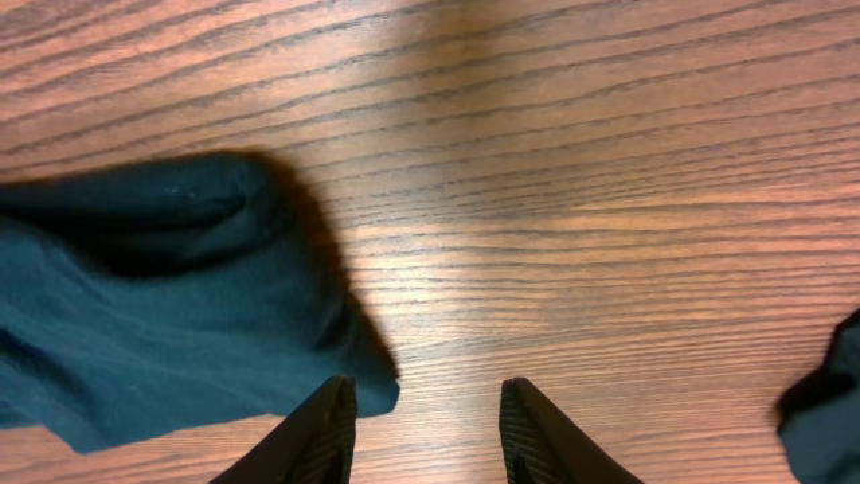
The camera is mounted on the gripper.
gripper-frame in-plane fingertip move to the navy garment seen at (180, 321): 10.8 cm to the left, then 4.1 cm down.
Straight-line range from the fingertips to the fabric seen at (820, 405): 24.8 cm.
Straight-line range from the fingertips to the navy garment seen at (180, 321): 14.4 cm.
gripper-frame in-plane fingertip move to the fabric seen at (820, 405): 20.5 cm to the right, then 10.1 cm down.
